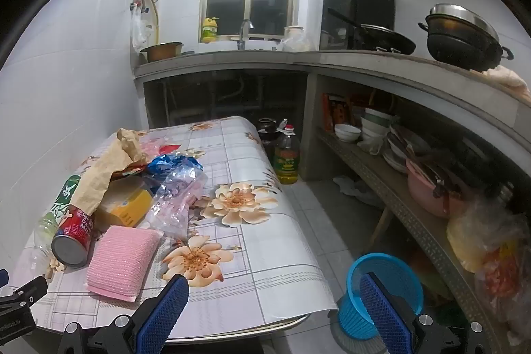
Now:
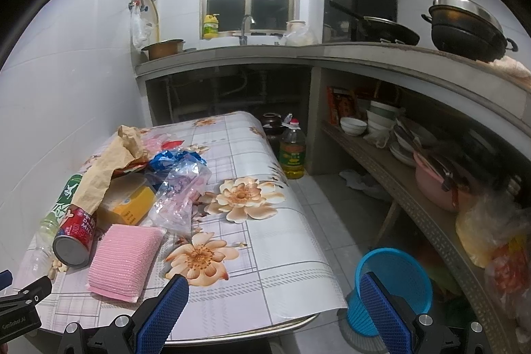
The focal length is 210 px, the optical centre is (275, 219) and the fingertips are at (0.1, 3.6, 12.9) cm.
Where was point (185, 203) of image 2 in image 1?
[182, 207]
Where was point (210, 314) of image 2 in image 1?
[206, 313]
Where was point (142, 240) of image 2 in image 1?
[140, 241]
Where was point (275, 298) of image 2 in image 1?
[268, 299]
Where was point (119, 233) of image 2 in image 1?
[118, 235]
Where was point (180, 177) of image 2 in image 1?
[177, 181]
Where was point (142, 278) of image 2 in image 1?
[140, 278]
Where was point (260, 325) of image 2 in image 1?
[254, 325]
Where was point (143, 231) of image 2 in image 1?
[141, 233]
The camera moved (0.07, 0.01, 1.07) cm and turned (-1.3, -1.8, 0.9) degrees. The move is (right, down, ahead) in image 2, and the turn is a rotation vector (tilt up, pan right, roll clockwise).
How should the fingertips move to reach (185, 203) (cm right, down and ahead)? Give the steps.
Match in image 1: (182, 207)
Lens distortion: small
With the camera's turn undone = (182, 207) rotated by (1.3, 1.8, -0.9) degrees = (189, 204)
Parallax in x = 189 − 185 = 4 px, too small to triangulate
Estimated depth ≈ 26.7 cm
Right of the camera ≈ -12.3 cm
Down from the camera ≈ -2.1 cm
From the fingertips = (right, down, depth) − fingertips = (-12.3, -2.1, 26.7) − (0.1, 3.6, 12.9) = (-12.4, -5.7, 13.8) cm
Would the fingertips close on that exact spot? no
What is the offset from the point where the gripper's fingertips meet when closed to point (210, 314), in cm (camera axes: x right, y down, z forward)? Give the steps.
Match in image 1: (206, 313)
Lens distortion: too large to triangulate
Estimated depth ≈ 18.0 cm
Right of the camera ≈ -6.3 cm
Down from the camera ≈ 9.2 cm
From the fingertips = (right, down, depth) − fingertips = (-6.3, 9.2, 18.0) − (0.1, 3.6, 12.9) = (-6.4, 5.6, 5.1) cm
Would the fingertips close on that exact spot? no
